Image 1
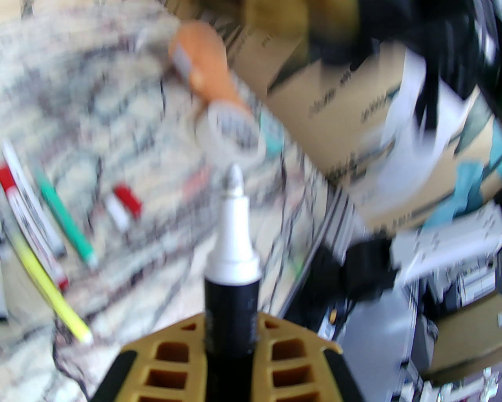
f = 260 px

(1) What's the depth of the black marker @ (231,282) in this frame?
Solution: 0.056 metres
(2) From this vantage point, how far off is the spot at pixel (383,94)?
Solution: 0.466 metres
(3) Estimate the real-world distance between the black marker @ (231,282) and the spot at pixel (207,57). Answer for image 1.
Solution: 0.421 metres
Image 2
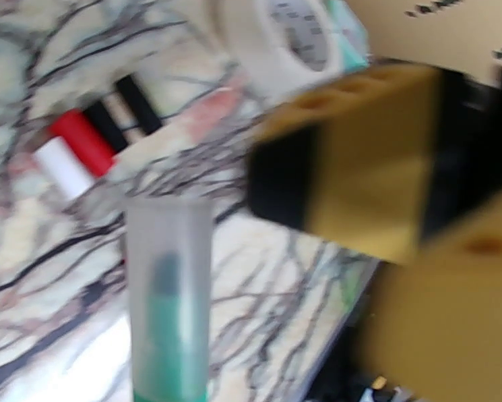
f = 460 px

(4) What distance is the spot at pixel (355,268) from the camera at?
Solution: 0.410 metres
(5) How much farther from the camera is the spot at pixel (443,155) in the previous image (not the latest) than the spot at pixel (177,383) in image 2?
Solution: 0.365 metres
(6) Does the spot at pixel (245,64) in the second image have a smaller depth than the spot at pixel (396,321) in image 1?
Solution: yep
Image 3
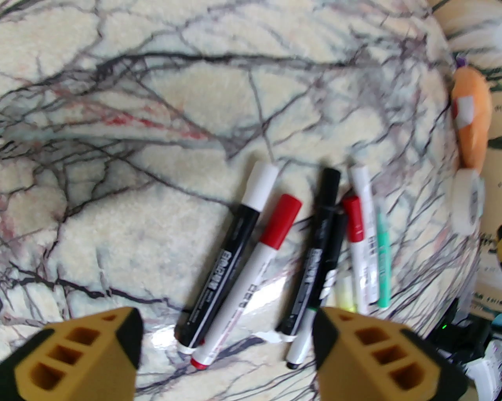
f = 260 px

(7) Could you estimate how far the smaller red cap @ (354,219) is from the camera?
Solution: 0.196 metres
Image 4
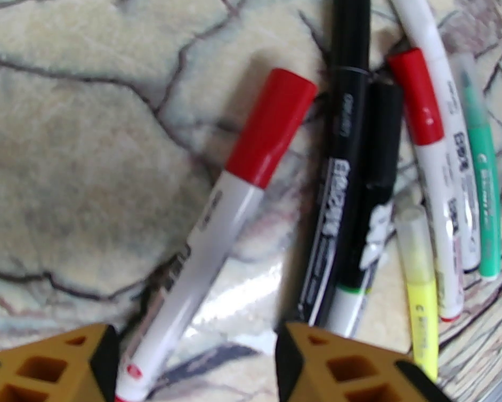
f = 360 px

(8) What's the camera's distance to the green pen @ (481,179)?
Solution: 0.151 metres
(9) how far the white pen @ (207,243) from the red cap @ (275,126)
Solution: 0.043 metres
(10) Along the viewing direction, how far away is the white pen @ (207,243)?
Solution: 0.116 metres
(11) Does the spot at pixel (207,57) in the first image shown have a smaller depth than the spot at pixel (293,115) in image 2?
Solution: nope
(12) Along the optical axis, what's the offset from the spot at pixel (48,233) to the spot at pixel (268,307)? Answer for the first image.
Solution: 0.126 metres
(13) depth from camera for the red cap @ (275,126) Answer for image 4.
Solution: 0.110 metres
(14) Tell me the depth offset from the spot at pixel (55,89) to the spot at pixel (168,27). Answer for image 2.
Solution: 0.067 metres
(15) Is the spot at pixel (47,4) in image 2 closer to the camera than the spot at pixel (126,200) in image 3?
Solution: nope
